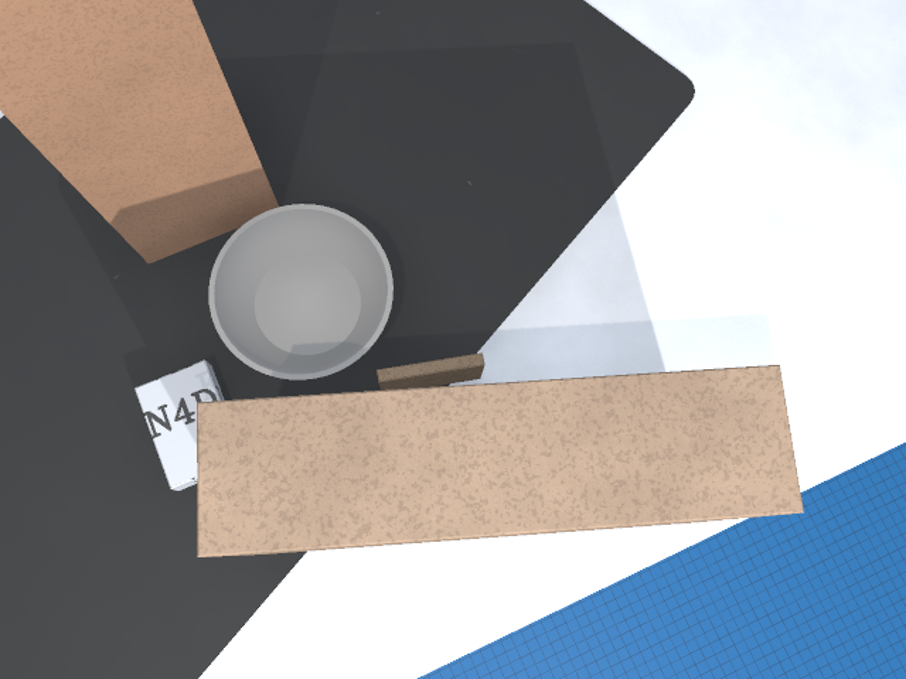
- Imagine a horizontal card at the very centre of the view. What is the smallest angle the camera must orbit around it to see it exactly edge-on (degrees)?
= 76
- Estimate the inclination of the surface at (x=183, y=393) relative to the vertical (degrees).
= 90
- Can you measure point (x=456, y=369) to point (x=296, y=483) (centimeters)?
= 14.0
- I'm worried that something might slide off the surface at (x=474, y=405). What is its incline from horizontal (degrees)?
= 0
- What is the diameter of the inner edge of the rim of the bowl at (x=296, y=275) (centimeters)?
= 9.4
